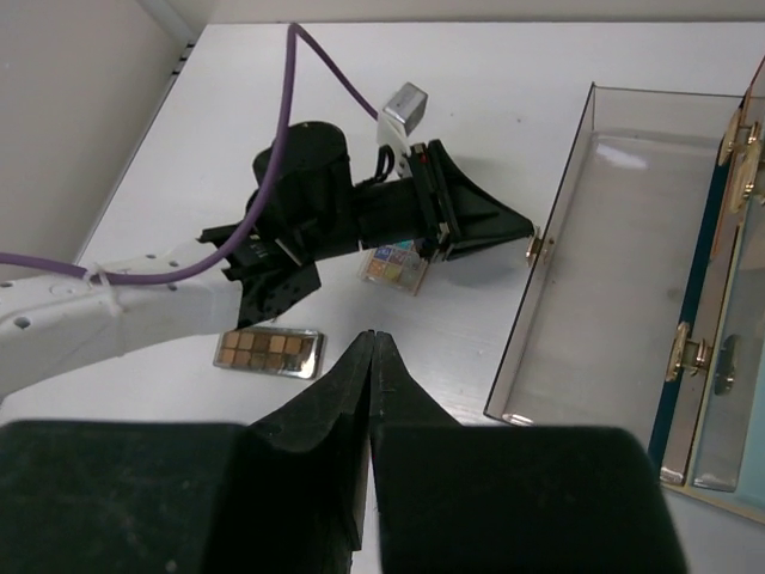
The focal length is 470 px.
Input: Find the depth of the multicoloured eyeshadow palette at (395,267).
A) 0.51 m B) 0.81 m
Output: A
Input: width of the brown-shaded eyeshadow palette at (269,349)?
A) 0.11 m B) 0.05 m
Output: B
Input: Give the 3D distance separating the brown-shaded eyeshadow palette at (269,349) and the multicoloured eyeshadow palette at (395,267).
A) 0.60 m B) 0.17 m C) 0.32 m
Output: B
